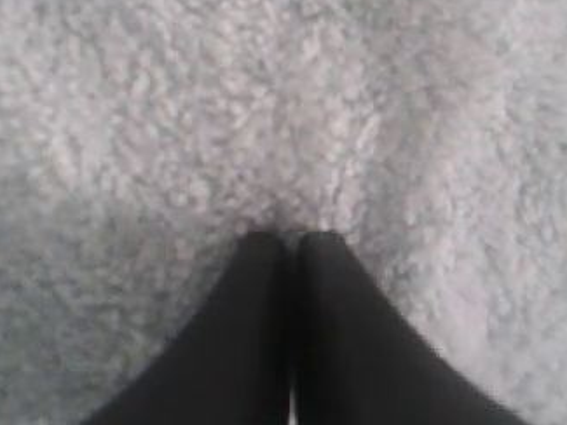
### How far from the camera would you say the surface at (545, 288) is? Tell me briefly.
From the lens, the surface at (545, 288) is about 14.0 cm away.

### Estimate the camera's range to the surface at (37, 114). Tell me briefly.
From the lens, the surface at (37, 114) is about 10.5 cm away.

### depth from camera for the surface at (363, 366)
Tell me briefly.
The surface at (363, 366) appears at a camera distance of 8.3 cm.

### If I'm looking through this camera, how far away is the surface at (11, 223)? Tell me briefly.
From the lens, the surface at (11, 223) is about 10.7 cm away.

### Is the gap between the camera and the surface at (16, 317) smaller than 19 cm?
yes

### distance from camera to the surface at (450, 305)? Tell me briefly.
Relative to the camera, the surface at (450, 305) sits at a depth of 13.4 cm.

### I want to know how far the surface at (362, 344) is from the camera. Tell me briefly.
From the lens, the surface at (362, 344) is about 8.7 cm away.

